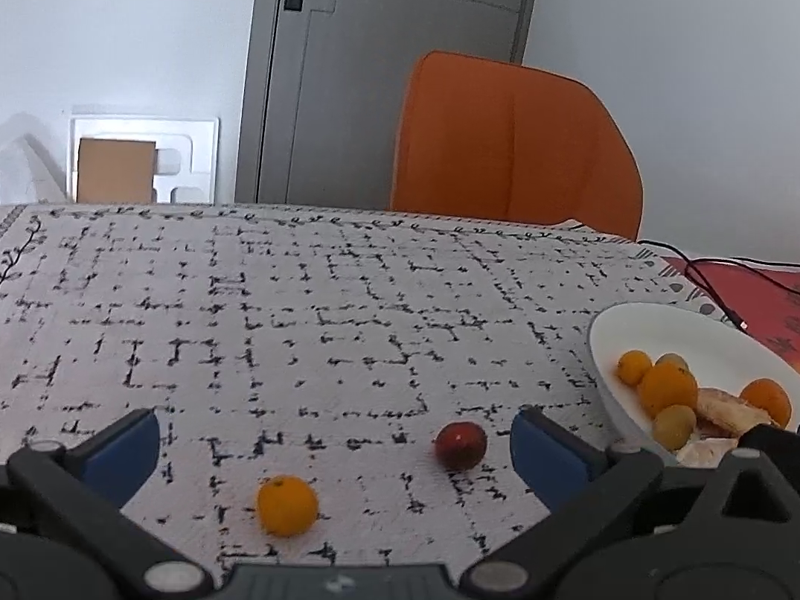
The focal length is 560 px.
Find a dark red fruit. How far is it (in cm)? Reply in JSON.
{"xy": [461, 446], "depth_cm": 24.7}
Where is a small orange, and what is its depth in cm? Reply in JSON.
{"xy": [287, 503], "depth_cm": 20.8}
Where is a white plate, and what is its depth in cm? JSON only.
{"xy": [725, 359], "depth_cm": 34.1}
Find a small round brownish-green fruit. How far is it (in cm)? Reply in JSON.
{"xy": [676, 423], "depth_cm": 26.4}
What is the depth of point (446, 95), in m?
0.744
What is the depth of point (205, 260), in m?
0.405
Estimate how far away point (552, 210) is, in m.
0.857
